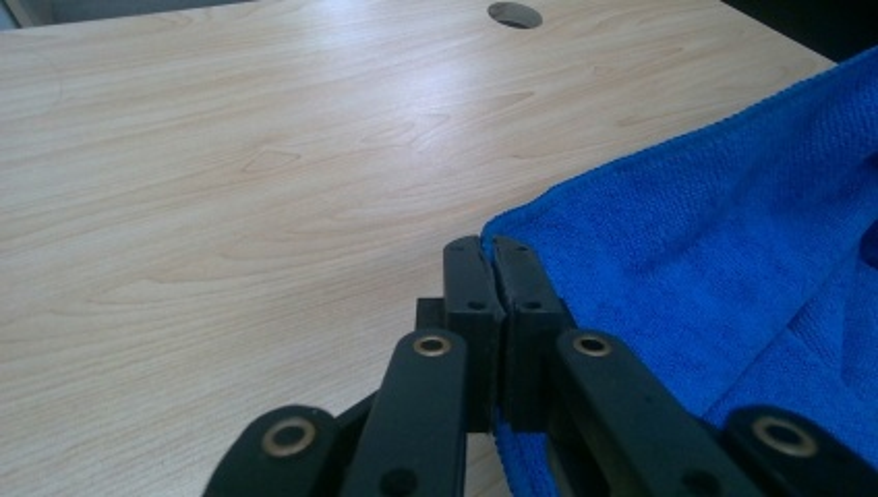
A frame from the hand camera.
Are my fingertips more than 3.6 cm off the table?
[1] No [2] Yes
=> 2
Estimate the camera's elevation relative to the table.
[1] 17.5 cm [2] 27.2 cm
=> 1
